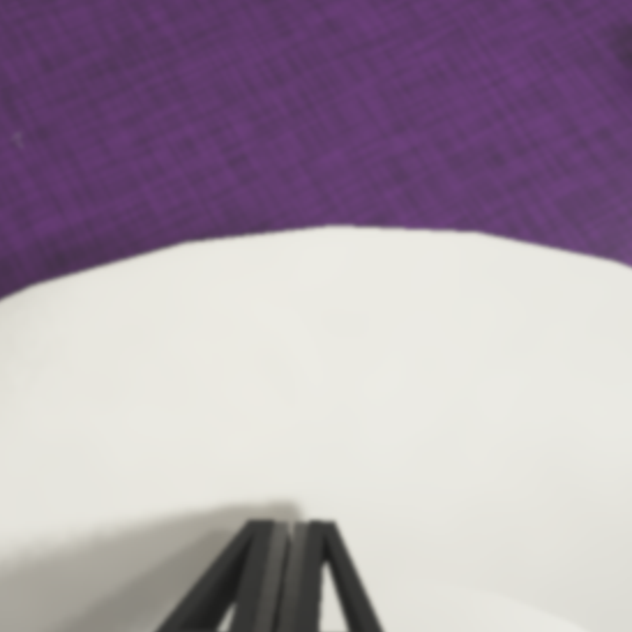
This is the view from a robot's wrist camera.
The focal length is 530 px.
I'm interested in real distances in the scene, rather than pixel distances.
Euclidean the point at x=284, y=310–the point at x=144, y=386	0.9 in
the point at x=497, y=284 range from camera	3.2 in
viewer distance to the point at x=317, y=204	4.3 in
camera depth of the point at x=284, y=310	3.2 in
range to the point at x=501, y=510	3.2 in
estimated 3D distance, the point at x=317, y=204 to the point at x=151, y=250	1.3 in
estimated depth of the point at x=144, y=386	3.1 in
